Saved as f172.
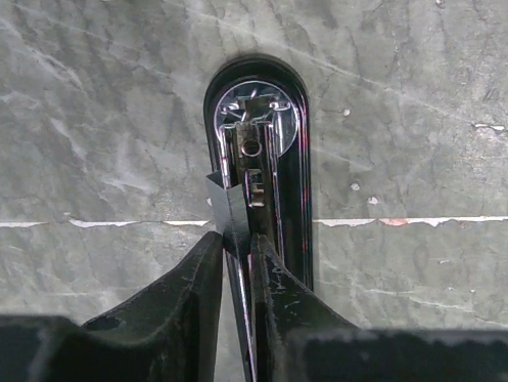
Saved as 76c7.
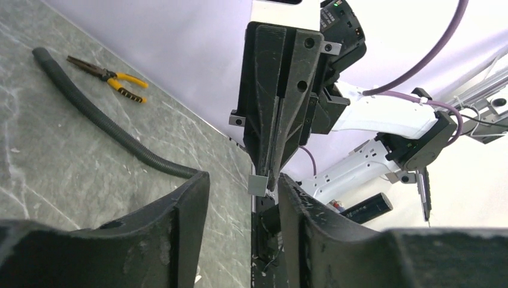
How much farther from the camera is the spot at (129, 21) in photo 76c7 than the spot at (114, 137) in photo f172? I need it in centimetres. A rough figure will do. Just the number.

45

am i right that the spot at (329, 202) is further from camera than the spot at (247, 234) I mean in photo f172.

Yes.

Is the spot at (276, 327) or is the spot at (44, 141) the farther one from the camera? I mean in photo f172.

spot at (44, 141)

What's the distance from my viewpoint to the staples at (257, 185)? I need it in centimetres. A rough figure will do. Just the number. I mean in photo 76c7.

17

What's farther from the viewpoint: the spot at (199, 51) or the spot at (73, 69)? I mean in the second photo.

spot at (199, 51)

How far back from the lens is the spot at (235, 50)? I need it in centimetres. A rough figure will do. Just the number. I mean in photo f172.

15

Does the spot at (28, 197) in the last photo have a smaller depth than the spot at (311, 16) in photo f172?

No.

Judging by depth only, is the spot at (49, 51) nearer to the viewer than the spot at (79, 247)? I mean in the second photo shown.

No.

